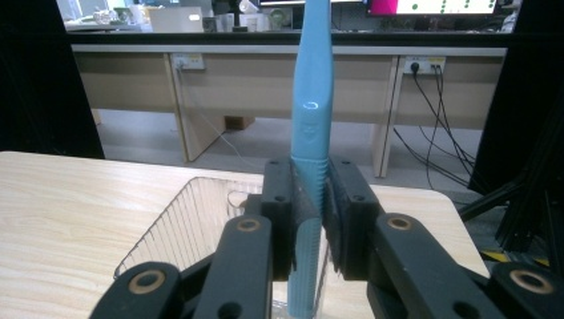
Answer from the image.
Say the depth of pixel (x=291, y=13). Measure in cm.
186.5 cm

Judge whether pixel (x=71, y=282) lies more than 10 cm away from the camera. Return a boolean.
true

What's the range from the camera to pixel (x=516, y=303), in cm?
5.0 cm

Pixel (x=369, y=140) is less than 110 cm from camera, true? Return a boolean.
false

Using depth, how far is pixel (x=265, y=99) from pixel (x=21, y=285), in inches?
54.1 in

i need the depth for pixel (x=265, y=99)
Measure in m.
1.566 m

